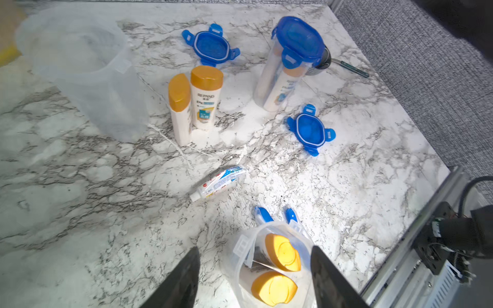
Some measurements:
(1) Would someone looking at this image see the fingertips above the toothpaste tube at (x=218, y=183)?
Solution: no
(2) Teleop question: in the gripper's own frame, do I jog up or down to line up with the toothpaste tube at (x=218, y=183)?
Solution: down
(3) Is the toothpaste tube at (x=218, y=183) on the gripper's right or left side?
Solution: left
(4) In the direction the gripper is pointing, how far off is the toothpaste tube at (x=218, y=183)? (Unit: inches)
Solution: 6.6
